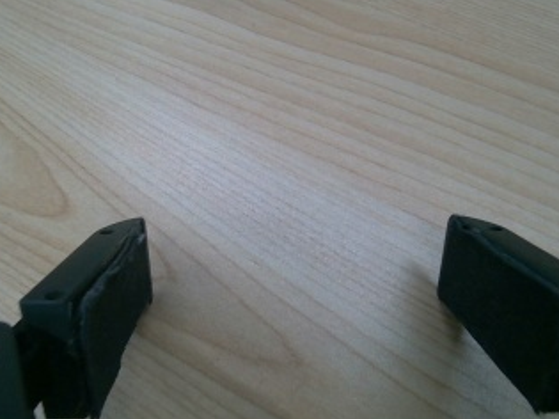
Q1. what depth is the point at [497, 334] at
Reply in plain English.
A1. Depth: 7.3 centimetres.

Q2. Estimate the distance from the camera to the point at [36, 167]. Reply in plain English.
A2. Around 12.0 centimetres.

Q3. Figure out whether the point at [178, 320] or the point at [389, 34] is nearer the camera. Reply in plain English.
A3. The point at [178, 320] is nearer.

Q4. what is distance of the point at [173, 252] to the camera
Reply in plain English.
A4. Maybe 10.8 centimetres.

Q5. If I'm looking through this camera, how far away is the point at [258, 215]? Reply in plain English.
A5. Somewhere near 11.5 centimetres.

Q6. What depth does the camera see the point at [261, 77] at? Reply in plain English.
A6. I'd say 14.4 centimetres.

